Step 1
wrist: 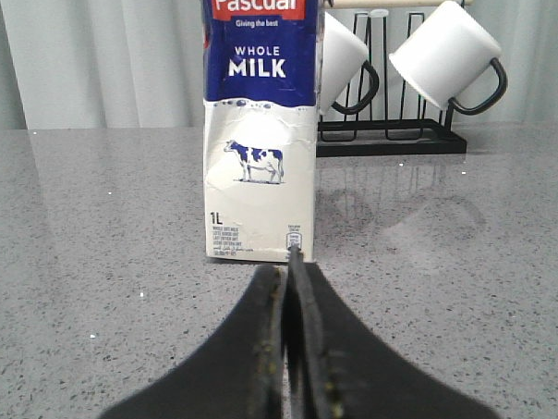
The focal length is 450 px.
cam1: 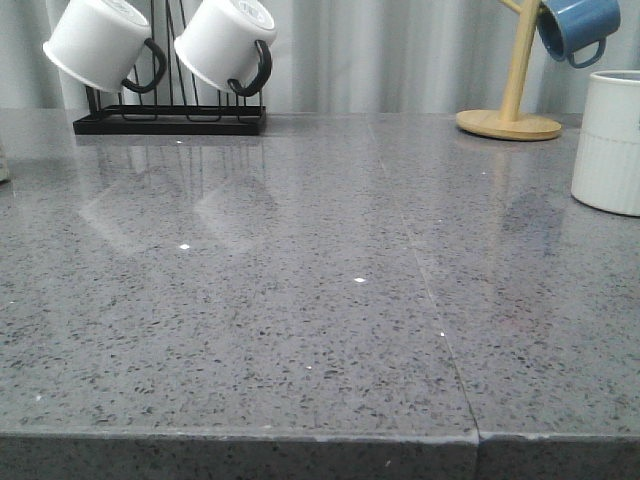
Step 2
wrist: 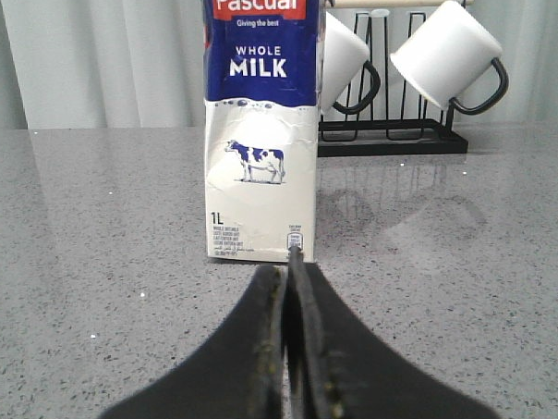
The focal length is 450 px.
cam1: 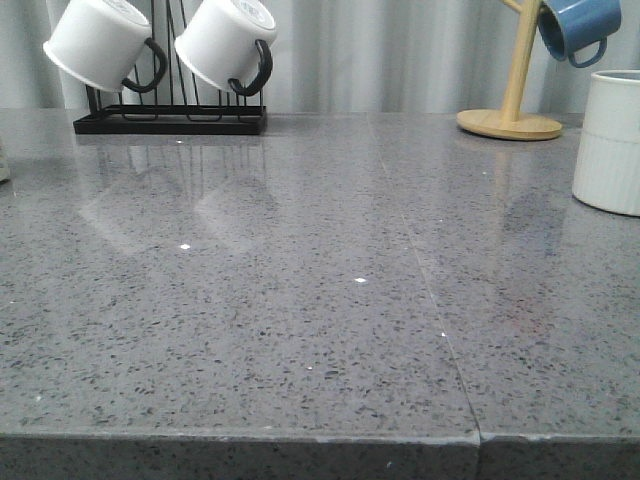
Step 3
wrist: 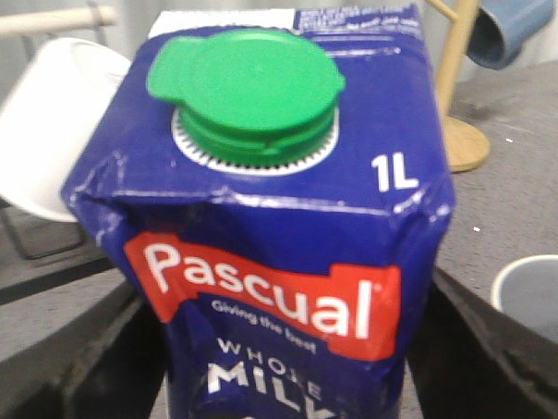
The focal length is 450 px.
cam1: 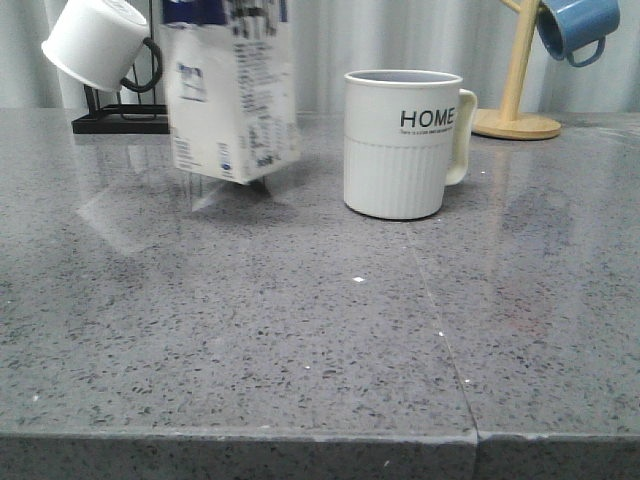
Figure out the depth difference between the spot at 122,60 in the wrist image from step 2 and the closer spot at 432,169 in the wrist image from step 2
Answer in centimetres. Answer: around 19.1 cm
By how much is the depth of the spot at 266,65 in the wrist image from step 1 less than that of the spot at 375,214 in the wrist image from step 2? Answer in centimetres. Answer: 12.8 cm
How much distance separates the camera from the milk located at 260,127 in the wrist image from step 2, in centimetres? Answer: around 27.8 cm
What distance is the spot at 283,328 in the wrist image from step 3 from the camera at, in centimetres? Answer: around 8.0 cm
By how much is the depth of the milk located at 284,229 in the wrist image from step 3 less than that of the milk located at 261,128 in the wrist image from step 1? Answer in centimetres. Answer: 21.3 cm
